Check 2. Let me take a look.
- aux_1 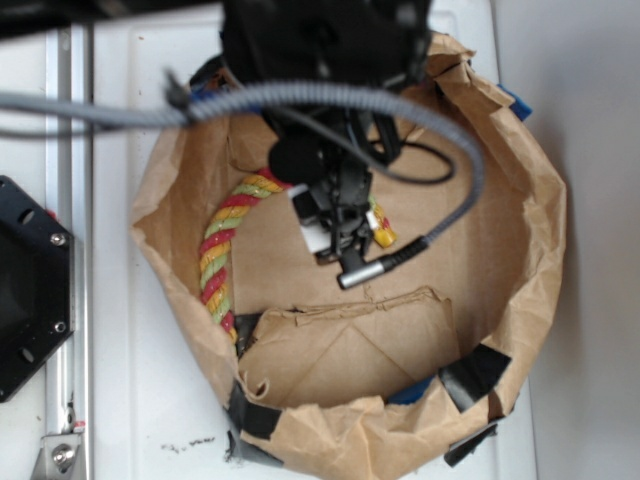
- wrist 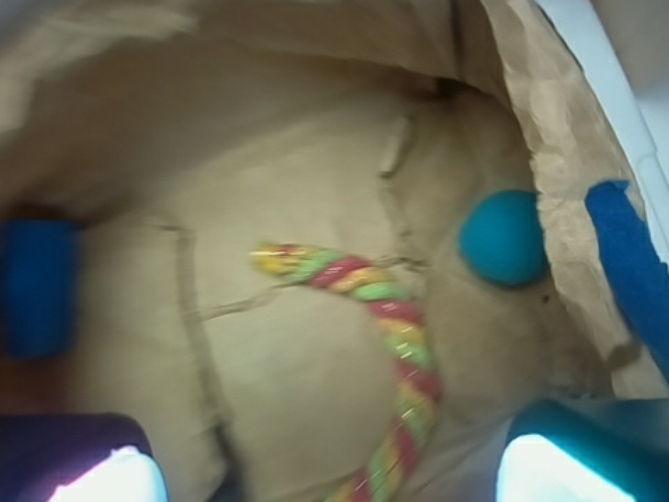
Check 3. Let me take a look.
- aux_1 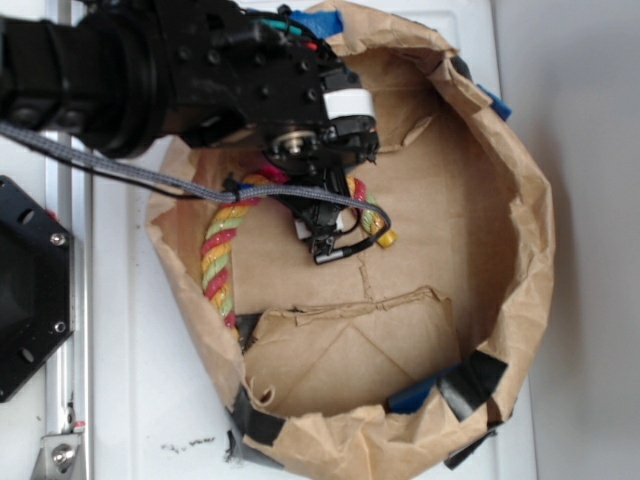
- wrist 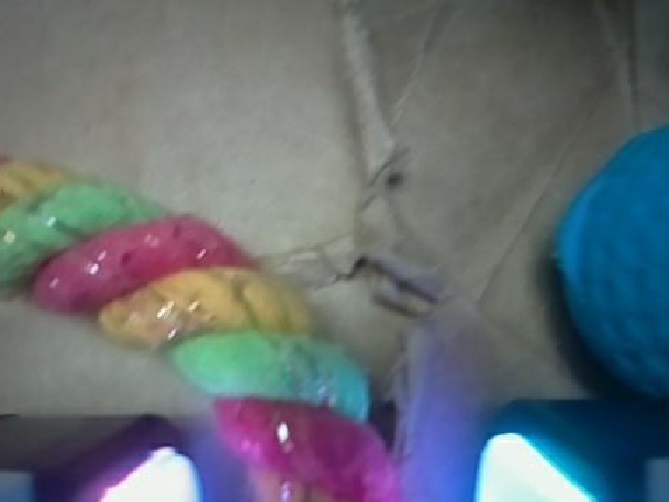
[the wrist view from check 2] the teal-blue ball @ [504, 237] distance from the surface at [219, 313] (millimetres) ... 130
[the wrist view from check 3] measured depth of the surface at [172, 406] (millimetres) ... 62
